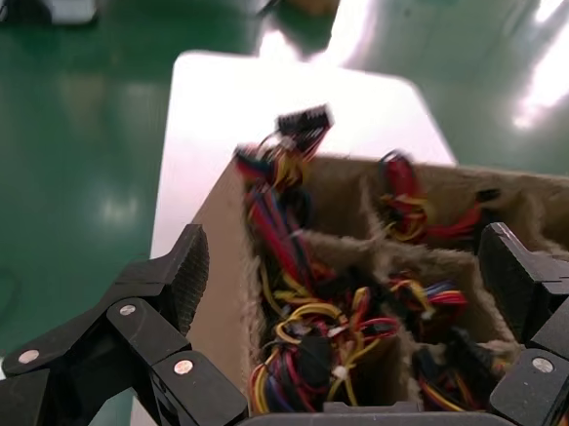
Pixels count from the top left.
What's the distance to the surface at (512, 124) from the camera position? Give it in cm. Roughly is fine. Roughly 239 cm.
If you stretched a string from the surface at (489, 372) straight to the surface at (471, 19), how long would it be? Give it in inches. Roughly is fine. About 147 in apart.
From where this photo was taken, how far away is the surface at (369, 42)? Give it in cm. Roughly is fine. Roughly 274 cm.
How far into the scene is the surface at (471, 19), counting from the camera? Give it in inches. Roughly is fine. Estimated at 130 in.
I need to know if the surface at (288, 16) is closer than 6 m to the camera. Yes.
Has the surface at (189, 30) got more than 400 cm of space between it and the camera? No.
